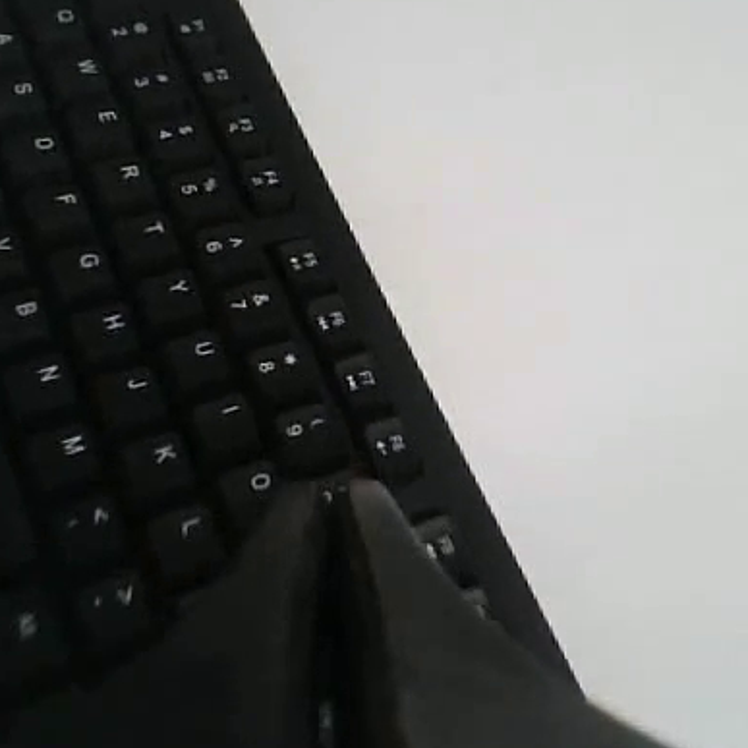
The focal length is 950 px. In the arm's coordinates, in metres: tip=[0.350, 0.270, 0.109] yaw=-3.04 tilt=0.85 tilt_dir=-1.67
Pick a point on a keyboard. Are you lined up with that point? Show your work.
Keyboard: pixel (80, 310)
Spot straight below the gripper: (196, 704)
Offset right in the picture ≈ -0.039 m
Offset up in the picture ≈ 0.089 m
Picture right, in the arm's axes = (cos(yaw), sin(yaw)) = (cos(-3.04), sin(-3.04)) = (-0.995, -0.101)
Picture up, in the arm's axes = (-sin(yaw), cos(yaw)) = (0.101, -0.995)
Move = offset right × picture right + offset up × picture up = -0.039 × (-0.995, -0.101) + 0.089 × (0.101, -0.995) = (0.048, -0.085) m
Goal = tip + move = (0.350, 0.270) + (0.048, -0.085) = (0.398, 0.185) m
Distance to move = √(0.048² + (-0.085)²) = 0.098 m
Lined up (within 0.02 m)? 0.098 ≥ 0.02, so no
